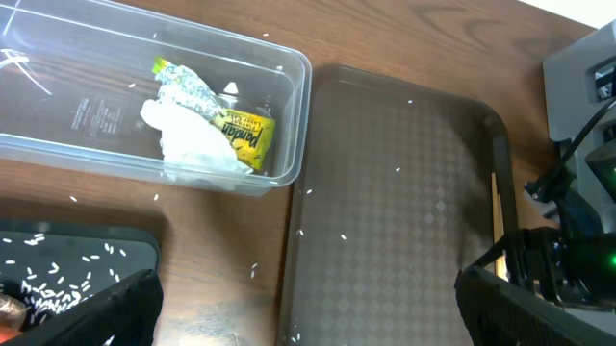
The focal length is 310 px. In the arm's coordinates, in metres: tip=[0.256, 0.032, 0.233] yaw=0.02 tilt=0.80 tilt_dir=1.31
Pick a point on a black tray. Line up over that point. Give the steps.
Black tray: pixel (96, 244)
Going straight down, the gripper lands at: (244, 275)
Gap right in the picture ≈ -0.135 m
Gap up in the picture ≈ 0.026 m
Picture right, in the arm's axes = (cos(yaw), sin(yaw)) = (cos(0.02), sin(0.02)) = (1.000, 0.020)
Picture up, in the arm's axes = (-sin(yaw), cos(yaw)) = (-0.020, 1.000)
Move = gap right × picture right + gap up × picture up = -0.135 × (1.000, 0.020) + 0.026 × (-0.020, 1.000) = (-0.136, 0.023) m
Goal = tip + move = (0.256, 0.032) + (-0.136, 0.023) = (0.120, 0.055) m
Distance to move = √((-0.136)² + 0.023²) = 0.138 m
Lined up before moving (within 0.02 m)? 0.138 ≥ 0.02, so no
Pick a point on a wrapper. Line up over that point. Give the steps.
Wrapper: pixel (241, 130)
Going straight down, the gripper lands at: (244, 275)
Gap right in the picture ≈ -0.015 m
Gap up in the picture ≈ 0.151 m
Picture right, in the arm's axes = (cos(yaw), sin(yaw)) = (cos(0.02), sin(0.02)) = (1.000, 0.020)
Picture up, in the arm's axes = (-sin(yaw), cos(yaw)) = (-0.020, 1.000)
Move = gap right × picture right + gap up × picture up = -0.015 × (1.000, 0.020) + 0.151 × (-0.020, 1.000) = (-0.018, 0.151) m
Goal = tip + move = (0.256, 0.032) + (-0.018, 0.151) = (0.238, 0.183) m
Distance to move = √((-0.018)² + 0.151²) = 0.152 m
Lined up before moving (within 0.02 m)? 0.152 ≥ 0.02, so no
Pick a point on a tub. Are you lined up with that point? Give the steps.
Tub: pixel (288, 114)
Going straight down, the gripper lands at: (244, 275)
Gap right in the picture ≈ 0.029 m
Gap up in the picture ≈ 0.155 m
Picture right, in the arm's axes = (cos(yaw), sin(yaw)) = (cos(0.02), sin(0.02)) = (1.000, 0.020)
Picture up, in the arm's axes = (-sin(yaw), cos(yaw)) = (-0.020, 1.000)
Move = gap right × picture right + gap up × picture up = 0.029 × (1.000, 0.020) + 0.155 × (-0.020, 1.000) = (0.026, 0.156) m
Goal = tip + move = (0.256, 0.032) + (0.026, 0.156) = (0.282, 0.188) m
Distance to move = √(0.026² + 0.156²) = 0.158 m
Lined up (within 0.02 m)? 0.158 ≥ 0.02, so no
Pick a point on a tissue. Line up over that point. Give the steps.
Tissue: pixel (188, 149)
Going straight down, the gripper lands at: (244, 275)
Gap right in the picture ≈ -0.063 m
Gap up in the picture ≈ 0.113 m
Picture right, in the arm's axes = (cos(yaw), sin(yaw)) = (cos(0.02), sin(0.02)) = (1.000, 0.020)
Picture up, in the arm's axes = (-sin(yaw), cos(yaw)) = (-0.020, 1.000)
Move = gap right × picture right + gap up × picture up = -0.063 × (1.000, 0.020) + 0.113 × (-0.020, 1.000) = (-0.065, 0.112) m
Goal = tip + move = (0.256, 0.032) + (-0.065, 0.112) = (0.191, 0.144) m
Distance to move = √((-0.065)² + 0.112²) = 0.129 m
Lined up before moving (within 0.02 m)? 0.129 ≥ 0.02, so no
